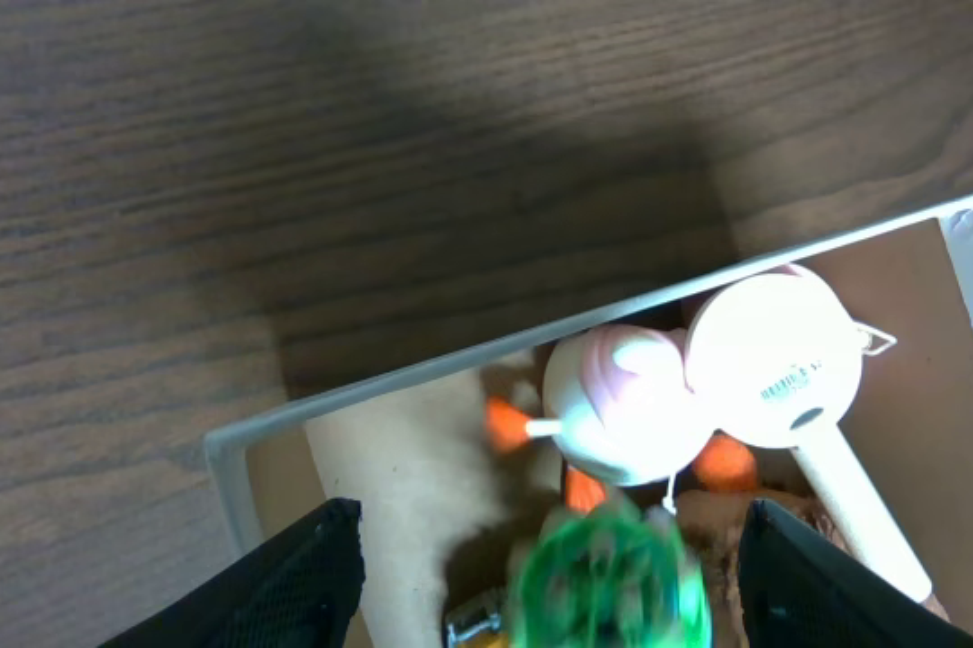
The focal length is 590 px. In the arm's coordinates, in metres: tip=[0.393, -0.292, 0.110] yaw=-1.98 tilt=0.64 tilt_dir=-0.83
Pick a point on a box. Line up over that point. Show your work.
Box: pixel (946, 423)
Spot straight below the gripper: (441, 457)
Offset right in the picture ~ 0.133 m
Offset up in the picture ~ 0.015 m
Picture right, in the arm's axes = (cos(yaw), sin(yaw)) = (cos(-1.98), sin(-1.98)) = (-0.398, -0.917)
Picture up, in the arm's axes = (-sin(yaw), cos(yaw)) = (0.917, -0.398)
Move = offset right * picture right + offset up * picture up = 0.133 * (-0.398, -0.917) + 0.015 * (0.917, -0.398) = (-0.039, -0.128) m
New position = tip + move = (0.393, -0.292) + (-0.039, -0.128) = (0.354, -0.420) m
Distance to move = sqrt((-0.039)**2 + (-0.128)**2) = 0.134 m
Lined up before the move (within 0.02 m)? 0.134 >= 0.02, so no
